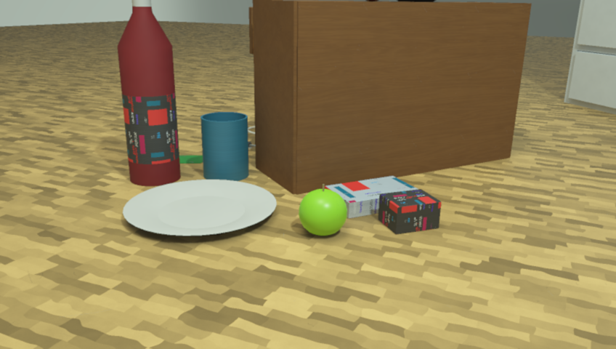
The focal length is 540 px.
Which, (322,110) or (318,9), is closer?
(318,9)

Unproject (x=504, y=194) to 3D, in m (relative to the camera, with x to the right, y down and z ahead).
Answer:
(0.333, 0.034, 0.910)

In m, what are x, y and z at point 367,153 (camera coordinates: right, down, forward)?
(0.105, -0.038, 0.940)

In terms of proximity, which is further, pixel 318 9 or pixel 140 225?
pixel 318 9

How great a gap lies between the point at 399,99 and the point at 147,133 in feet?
1.423

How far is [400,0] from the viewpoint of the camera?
3.216 feet

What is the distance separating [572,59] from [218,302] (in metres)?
1.533

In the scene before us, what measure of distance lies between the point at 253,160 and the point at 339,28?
348 mm

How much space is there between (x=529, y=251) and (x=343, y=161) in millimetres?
339

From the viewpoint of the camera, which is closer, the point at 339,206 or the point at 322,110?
the point at 339,206

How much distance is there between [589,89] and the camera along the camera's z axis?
1626 millimetres

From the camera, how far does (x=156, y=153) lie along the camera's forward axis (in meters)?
0.908

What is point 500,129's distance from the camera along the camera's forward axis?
1081 mm

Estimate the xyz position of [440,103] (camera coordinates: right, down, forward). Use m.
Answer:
(0.244, -0.130, 0.987)

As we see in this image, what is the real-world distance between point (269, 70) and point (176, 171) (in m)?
0.243

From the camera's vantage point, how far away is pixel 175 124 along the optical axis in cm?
92.7

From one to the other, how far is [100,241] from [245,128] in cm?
33.1

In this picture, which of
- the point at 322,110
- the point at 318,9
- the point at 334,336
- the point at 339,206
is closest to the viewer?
the point at 334,336

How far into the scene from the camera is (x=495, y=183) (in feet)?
3.160

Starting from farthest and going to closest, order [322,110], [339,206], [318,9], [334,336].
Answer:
[322,110] → [318,9] → [339,206] → [334,336]

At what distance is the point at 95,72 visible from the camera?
2244 millimetres

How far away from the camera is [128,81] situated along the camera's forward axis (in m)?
0.872

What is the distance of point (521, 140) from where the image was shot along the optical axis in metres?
1.258
